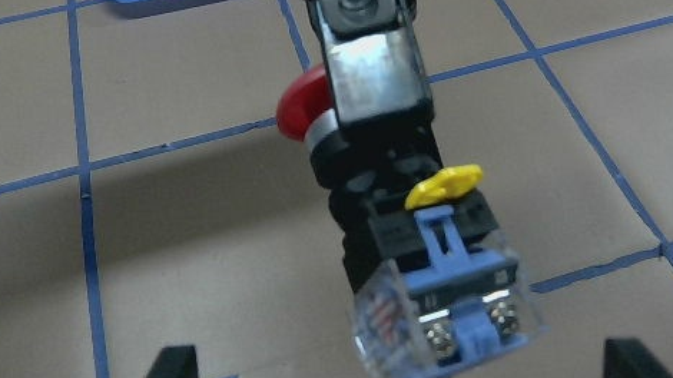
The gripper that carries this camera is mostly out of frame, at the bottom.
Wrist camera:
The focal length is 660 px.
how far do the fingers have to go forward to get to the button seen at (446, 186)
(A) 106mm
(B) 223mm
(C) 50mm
A
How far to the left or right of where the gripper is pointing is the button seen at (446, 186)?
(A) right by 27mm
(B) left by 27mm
A
